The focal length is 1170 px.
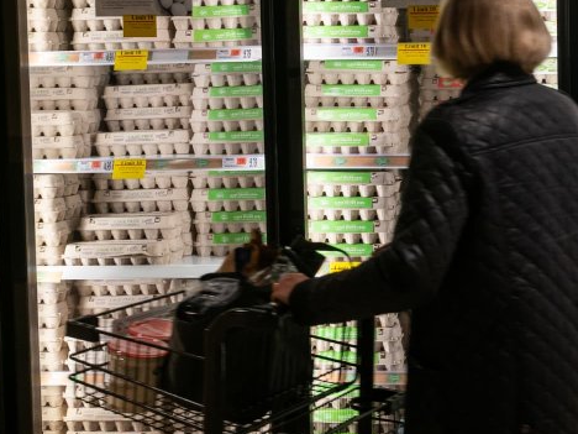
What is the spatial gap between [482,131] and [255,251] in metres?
0.51

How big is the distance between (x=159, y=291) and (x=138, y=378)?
5.94 feet

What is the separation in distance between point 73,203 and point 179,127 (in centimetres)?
44

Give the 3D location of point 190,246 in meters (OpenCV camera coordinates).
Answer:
(-0.33, 0.10, 3.91)

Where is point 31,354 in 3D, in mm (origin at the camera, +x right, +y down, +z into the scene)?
(-801, 427, 3650)

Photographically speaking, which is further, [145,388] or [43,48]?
[43,48]

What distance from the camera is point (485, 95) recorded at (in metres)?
2.01

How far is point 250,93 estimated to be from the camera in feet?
12.4

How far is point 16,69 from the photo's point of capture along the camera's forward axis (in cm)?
355

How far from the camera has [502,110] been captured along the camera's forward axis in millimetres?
1994

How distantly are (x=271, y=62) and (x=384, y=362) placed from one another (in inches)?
41.7

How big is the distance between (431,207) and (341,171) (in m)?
1.85

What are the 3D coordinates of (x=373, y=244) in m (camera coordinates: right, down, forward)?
(0.27, 0.09, 3.75)

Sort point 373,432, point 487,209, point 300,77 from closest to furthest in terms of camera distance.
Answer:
point 487,209 < point 373,432 < point 300,77

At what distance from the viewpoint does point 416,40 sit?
361 centimetres

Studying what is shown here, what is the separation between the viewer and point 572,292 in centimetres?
205

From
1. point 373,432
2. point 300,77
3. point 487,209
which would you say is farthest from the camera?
point 300,77

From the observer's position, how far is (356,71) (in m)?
3.73

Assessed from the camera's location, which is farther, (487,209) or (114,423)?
(114,423)

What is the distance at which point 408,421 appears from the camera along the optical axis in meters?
2.08

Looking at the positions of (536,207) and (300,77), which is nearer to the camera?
(536,207)

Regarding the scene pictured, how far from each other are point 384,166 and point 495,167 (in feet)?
5.14

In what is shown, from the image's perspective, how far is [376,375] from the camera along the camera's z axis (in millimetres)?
3701
